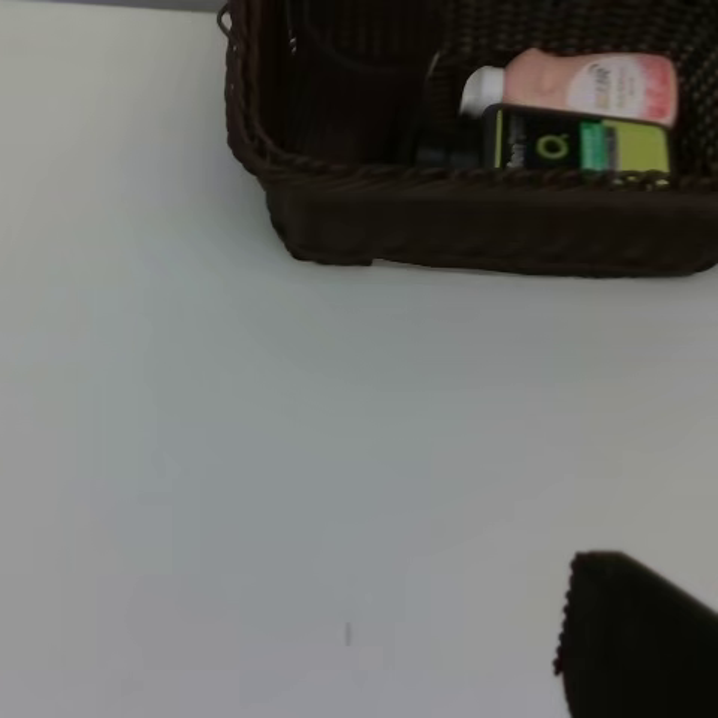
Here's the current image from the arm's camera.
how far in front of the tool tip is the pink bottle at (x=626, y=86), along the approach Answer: 39.5 cm
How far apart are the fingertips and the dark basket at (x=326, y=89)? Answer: 40.0 cm
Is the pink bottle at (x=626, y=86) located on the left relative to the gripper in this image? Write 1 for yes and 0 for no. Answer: 0
